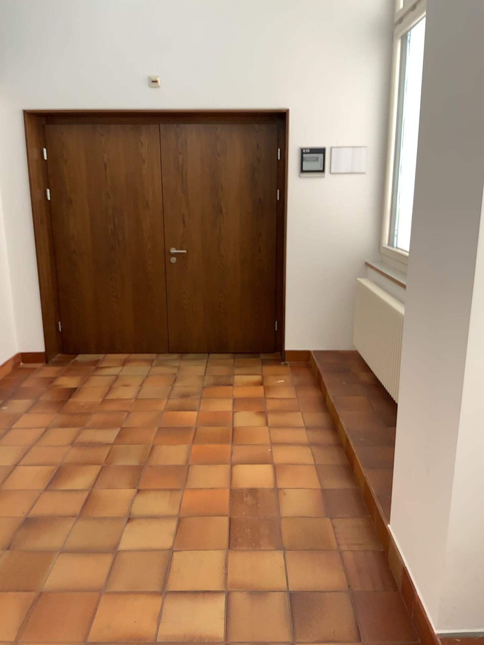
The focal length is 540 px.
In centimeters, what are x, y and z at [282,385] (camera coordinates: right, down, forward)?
(34, 57, 439)

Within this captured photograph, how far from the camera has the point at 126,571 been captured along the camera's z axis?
2.28 metres

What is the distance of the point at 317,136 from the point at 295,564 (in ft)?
11.2

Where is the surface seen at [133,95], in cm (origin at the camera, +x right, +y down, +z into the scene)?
(-89, -182, 447)

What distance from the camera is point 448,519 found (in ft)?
5.68

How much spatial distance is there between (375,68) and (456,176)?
3178 millimetres

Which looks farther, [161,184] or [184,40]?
[161,184]

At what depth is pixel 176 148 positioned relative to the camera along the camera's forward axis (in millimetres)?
4816

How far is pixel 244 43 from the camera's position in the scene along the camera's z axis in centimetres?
439

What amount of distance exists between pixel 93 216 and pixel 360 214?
2.41m

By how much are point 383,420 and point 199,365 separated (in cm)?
191

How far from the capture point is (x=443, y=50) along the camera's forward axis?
1655 mm

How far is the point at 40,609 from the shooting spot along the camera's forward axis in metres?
2.09

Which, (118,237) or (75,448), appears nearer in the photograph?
(75,448)

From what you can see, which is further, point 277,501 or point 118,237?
point 118,237

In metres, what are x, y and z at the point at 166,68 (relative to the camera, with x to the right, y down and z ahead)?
(-0.61, -2.03, 4.43)

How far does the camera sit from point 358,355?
4.70 meters

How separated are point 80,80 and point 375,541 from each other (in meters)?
4.07

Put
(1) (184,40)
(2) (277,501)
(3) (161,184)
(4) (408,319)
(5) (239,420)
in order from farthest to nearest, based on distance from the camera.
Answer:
1. (3) (161,184)
2. (1) (184,40)
3. (5) (239,420)
4. (2) (277,501)
5. (4) (408,319)

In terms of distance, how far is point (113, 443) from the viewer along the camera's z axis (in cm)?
342

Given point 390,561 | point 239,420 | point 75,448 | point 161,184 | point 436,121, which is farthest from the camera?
point 161,184

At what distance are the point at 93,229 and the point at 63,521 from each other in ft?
9.87

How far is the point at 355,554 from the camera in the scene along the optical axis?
2387mm
